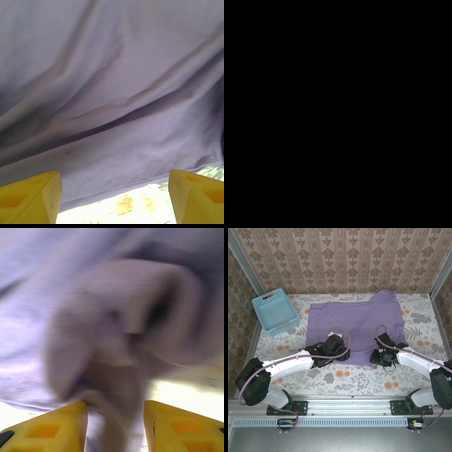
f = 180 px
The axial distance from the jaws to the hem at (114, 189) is 0.06 m.
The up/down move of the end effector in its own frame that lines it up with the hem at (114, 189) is 0.08 m down.
